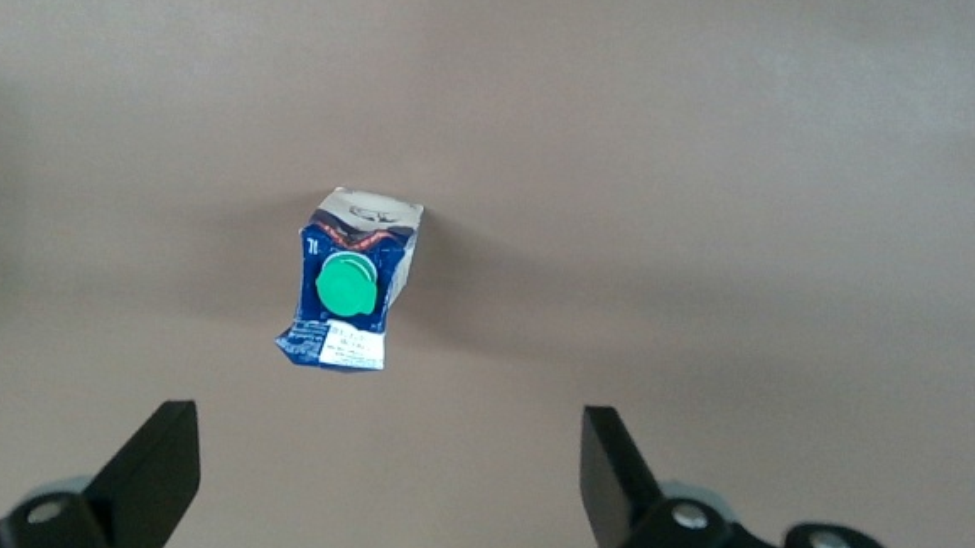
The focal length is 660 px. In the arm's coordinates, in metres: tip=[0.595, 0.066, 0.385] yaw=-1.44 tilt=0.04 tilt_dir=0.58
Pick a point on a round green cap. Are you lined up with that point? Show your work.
Round green cap: at (346, 287)
Where the gripper would land: (430, 219)
Gap right in the image: about -0.039 m
Gap up in the image: about -0.008 m
Image right, in the arm's axes = (cos(yaw), sin(yaw)) = (cos(-1.44), sin(-1.44)) = (0.130, -0.991)
Image up, in the arm's axes = (-sin(yaw), cos(yaw)) = (0.991, 0.130)
Move = gap right * image right + gap up * image up = -0.039 * (0.130, -0.991) + (-0.008) * (0.991, 0.130) = (-0.013, 0.038) m
Target = tip + move = (0.595, 0.066) + (-0.013, 0.038) = (0.582, 0.104) m
Length of the move = sqrt((-0.013)^2 + 0.038^2) = 0.040 m
Lined up (within 0.02 m)? 0.040 >= 0.02, so no
